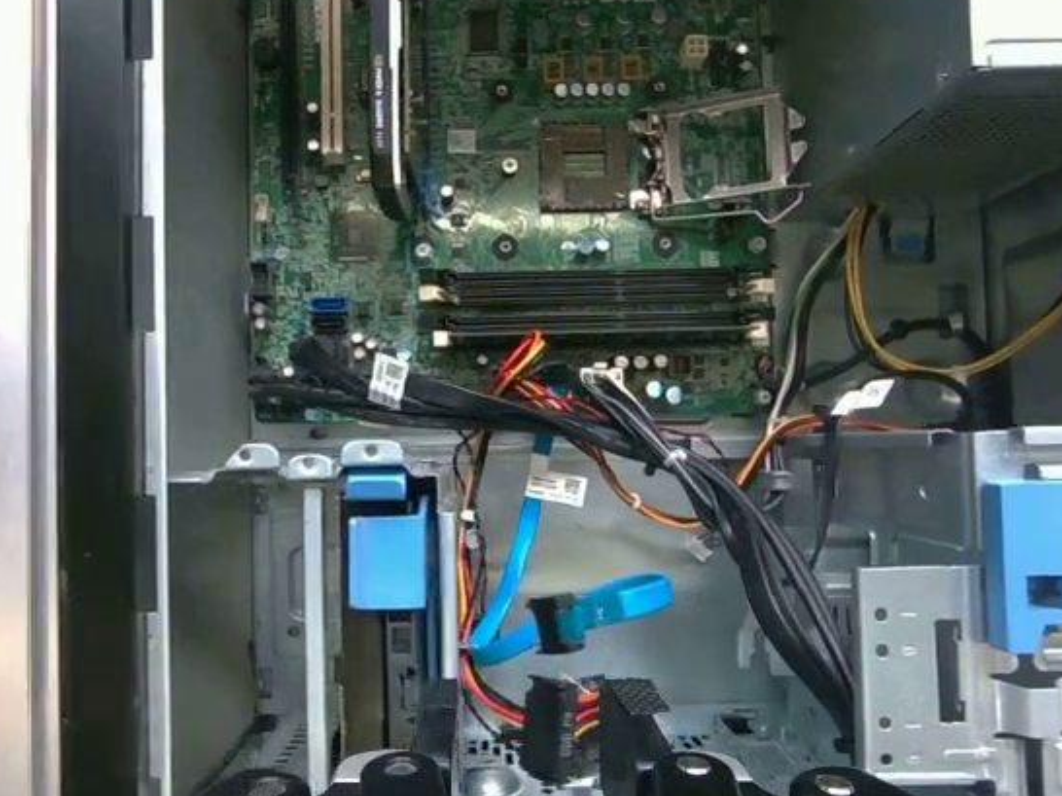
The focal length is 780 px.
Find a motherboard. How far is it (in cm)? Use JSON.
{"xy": [547, 176], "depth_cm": 36.1}
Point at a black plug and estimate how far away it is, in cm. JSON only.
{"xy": [551, 726], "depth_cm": 19.2}
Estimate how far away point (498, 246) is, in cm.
36.1
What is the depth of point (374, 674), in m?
0.22
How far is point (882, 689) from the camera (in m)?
0.21
